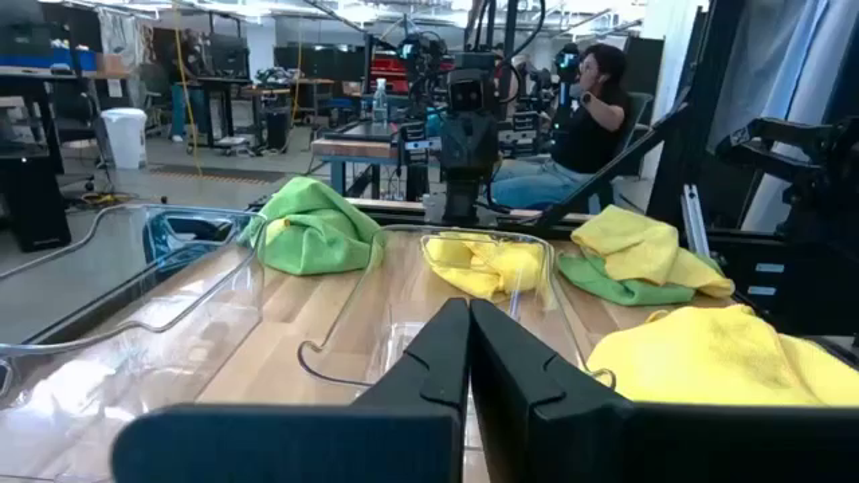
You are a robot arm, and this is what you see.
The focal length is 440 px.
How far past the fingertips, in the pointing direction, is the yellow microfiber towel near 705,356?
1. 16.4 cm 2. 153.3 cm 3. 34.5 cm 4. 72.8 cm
1

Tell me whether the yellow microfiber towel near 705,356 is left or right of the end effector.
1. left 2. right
2

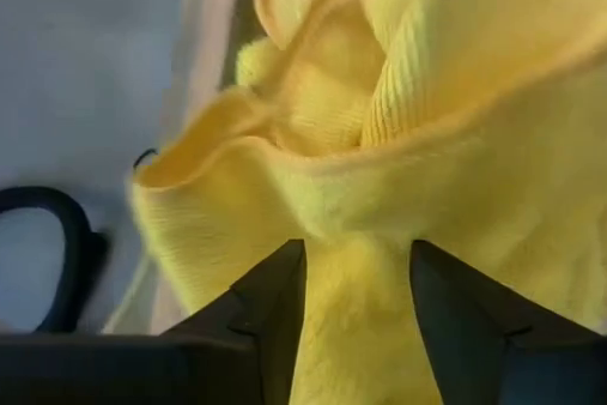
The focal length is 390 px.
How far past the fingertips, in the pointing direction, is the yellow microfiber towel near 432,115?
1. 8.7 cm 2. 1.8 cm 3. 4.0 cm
2

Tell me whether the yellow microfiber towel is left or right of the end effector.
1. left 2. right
2

